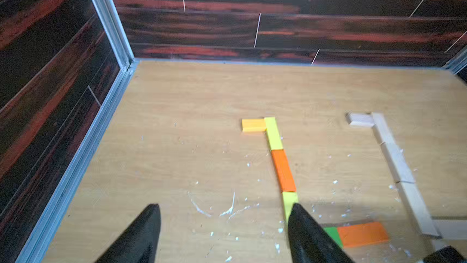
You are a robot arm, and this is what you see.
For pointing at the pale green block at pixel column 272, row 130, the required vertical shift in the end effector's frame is down.
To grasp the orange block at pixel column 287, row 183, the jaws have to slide right.
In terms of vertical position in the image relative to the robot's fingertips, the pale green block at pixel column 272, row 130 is further up.
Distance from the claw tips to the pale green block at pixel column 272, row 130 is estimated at 38.3 centimetres.
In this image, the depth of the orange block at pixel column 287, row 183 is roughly 37.7 centimetres.
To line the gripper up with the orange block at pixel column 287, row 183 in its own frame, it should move 13.9 centimetres to the right and 20.8 centimetres down.
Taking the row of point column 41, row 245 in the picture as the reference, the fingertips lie above it.
